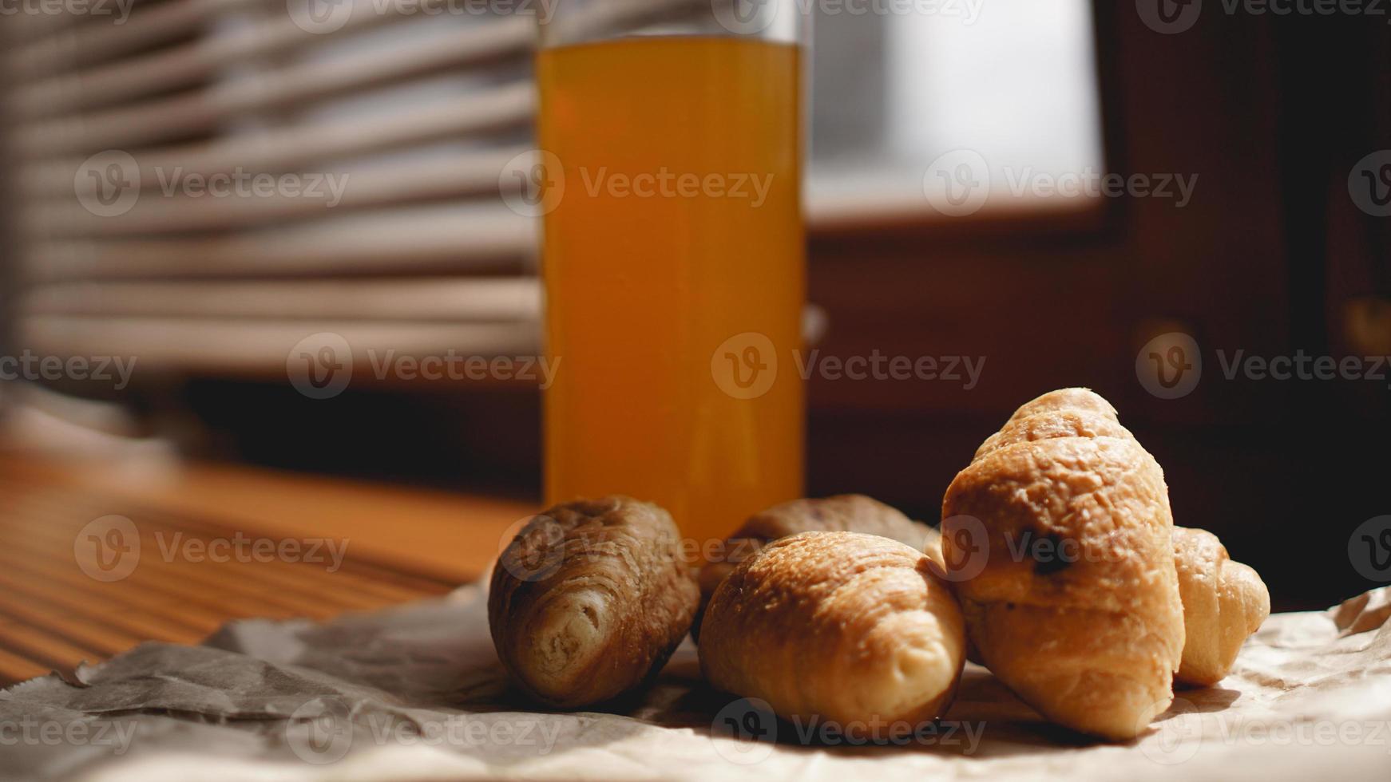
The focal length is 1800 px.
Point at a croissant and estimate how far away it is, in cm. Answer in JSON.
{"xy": [1070, 564], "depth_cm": 39.8}
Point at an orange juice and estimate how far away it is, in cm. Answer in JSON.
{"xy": [675, 274], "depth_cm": 57.2}
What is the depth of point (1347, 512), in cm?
59.2
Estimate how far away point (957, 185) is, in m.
0.729
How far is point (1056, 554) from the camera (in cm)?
40.0
